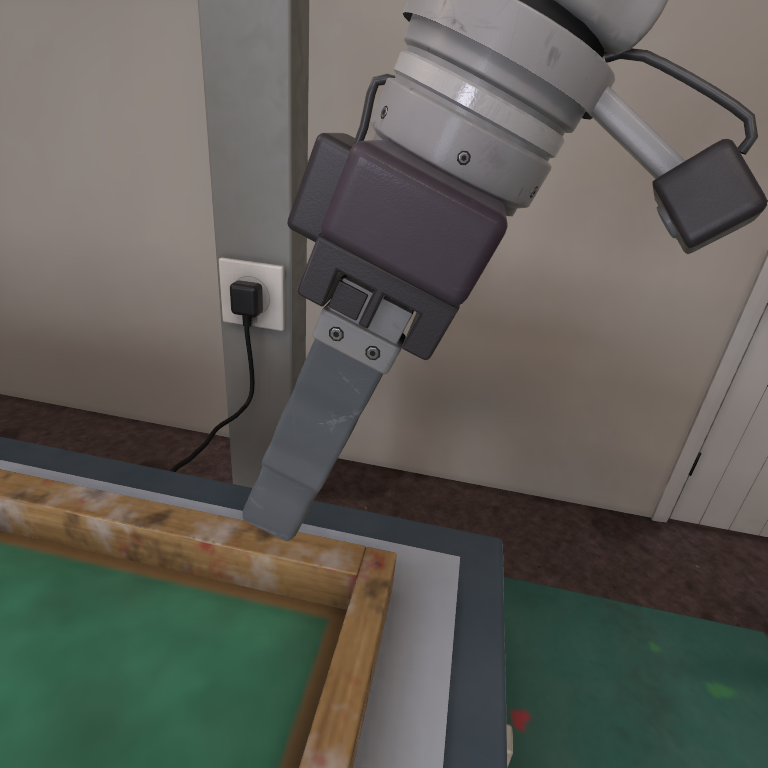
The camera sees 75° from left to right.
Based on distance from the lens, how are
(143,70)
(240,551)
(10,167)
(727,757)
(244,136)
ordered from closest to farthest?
(240,551), (727,757), (244,136), (143,70), (10,167)

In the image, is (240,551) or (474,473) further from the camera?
(474,473)

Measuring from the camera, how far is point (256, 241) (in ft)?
1.968

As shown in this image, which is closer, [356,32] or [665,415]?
[356,32]

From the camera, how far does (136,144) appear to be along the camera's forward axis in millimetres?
1535

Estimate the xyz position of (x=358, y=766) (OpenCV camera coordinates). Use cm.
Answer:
(-1.1, 17.0, 22.0)

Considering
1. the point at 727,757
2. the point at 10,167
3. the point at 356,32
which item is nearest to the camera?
the point at 727,757

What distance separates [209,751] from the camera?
0.718ft

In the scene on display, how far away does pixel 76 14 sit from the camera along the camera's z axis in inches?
55.32

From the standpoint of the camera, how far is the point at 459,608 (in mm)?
300

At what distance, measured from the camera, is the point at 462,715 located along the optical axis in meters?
0.245

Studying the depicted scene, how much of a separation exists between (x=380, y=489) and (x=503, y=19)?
171.2 centimetres

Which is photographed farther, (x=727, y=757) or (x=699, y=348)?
(x=699, y=348)

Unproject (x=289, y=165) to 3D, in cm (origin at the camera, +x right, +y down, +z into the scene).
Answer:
(-10.6, -24.4, 55.4)

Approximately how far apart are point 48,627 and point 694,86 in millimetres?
365

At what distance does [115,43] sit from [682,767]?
1905 mm

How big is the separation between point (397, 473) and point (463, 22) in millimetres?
1785

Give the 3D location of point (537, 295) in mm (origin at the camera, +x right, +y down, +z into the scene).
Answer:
(464, -267, 1498)

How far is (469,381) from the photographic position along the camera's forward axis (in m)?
1.667

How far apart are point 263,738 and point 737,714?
0.344 metres

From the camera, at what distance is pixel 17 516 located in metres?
0.309

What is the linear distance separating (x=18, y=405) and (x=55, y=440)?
35.8 cm

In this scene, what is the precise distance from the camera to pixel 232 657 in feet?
0.844
